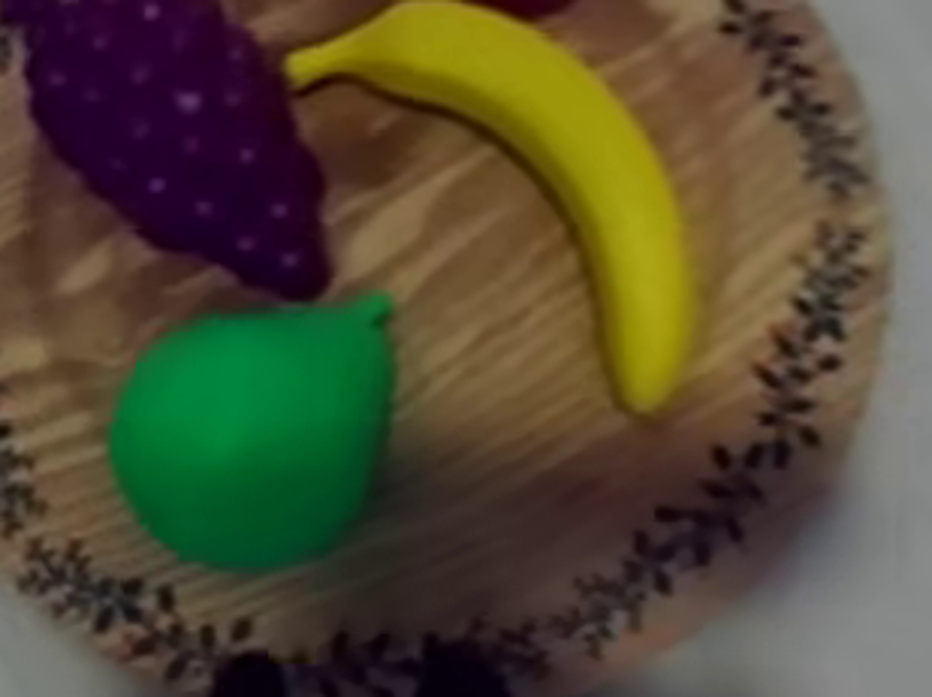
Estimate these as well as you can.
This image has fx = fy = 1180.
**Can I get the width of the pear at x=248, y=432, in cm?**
7.0 cm

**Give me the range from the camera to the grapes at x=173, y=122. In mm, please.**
297 mm

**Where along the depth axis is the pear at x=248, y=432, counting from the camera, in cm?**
27.0 cm

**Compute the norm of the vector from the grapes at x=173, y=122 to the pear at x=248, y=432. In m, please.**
0.089 m

